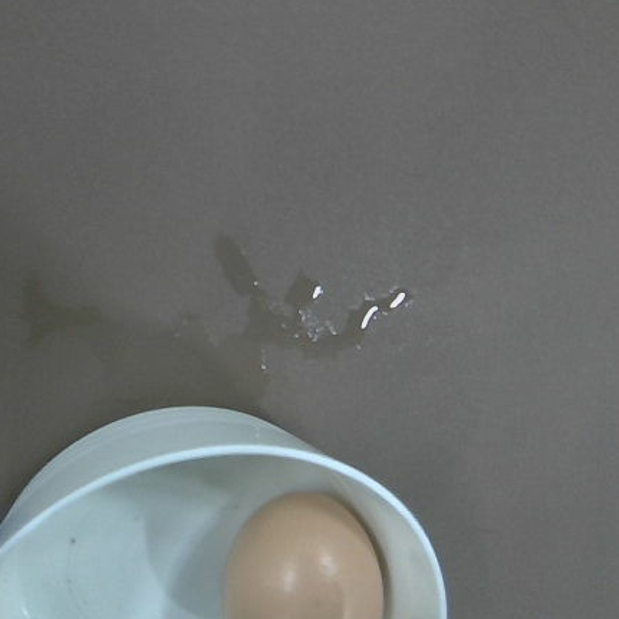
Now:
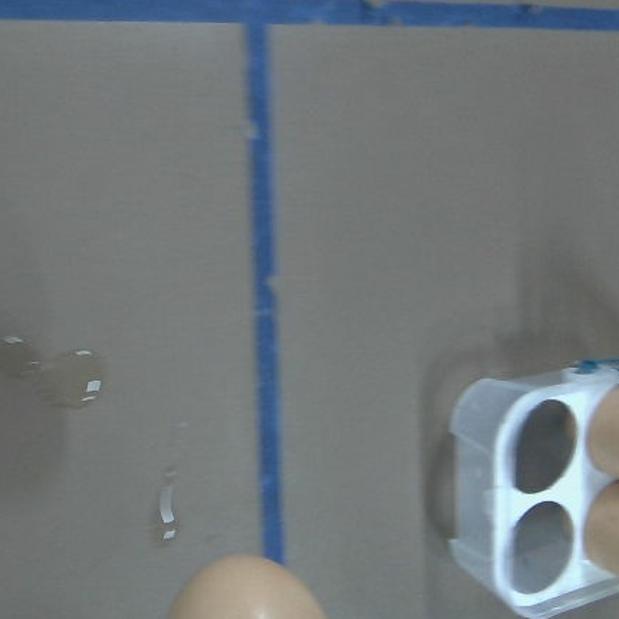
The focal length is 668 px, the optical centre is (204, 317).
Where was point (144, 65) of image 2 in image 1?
out of view
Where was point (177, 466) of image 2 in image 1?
out of view
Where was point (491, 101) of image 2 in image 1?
out of view
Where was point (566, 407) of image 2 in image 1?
out of view
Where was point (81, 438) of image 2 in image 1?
out of view
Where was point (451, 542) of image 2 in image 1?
out of view
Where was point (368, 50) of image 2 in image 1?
out of view
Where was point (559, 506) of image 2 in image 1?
out of view
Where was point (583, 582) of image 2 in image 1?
out of view
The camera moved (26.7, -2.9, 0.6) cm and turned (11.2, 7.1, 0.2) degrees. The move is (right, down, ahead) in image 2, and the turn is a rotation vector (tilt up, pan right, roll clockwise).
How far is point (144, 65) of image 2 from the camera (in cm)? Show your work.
Match in image 1: out of view, so can't triangulate
Depth ≈ 24.0 cm
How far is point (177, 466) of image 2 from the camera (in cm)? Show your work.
Match in image 1: out of view, so can't triangulate
Depth ≈ 26.4 cm
